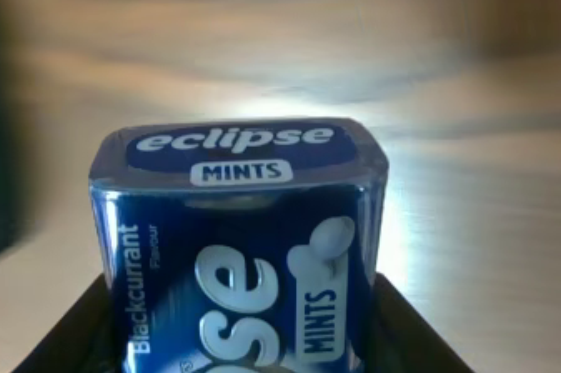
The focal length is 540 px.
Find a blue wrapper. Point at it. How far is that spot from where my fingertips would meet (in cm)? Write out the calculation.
Where the fingertips would meet: at (242, 316), depth ≈ 9.5 cm
Blue wrapper: at (238, 202), depth ≈ 6.8 cm
Ahead = object depth − fingertip depth = 6.8 − 9.5 = -2.7 cm
Right of the fingertips ≈ 0.0 cm
Down from the fingertips ≈ -2.4 cm
Distance = √(ahead² + right² + down²) = √((-2.7)² + 0.0² + (-2.4)²) = 3.6 cm
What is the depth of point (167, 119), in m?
0.22
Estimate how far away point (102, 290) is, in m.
0.08
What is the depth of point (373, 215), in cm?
7.0
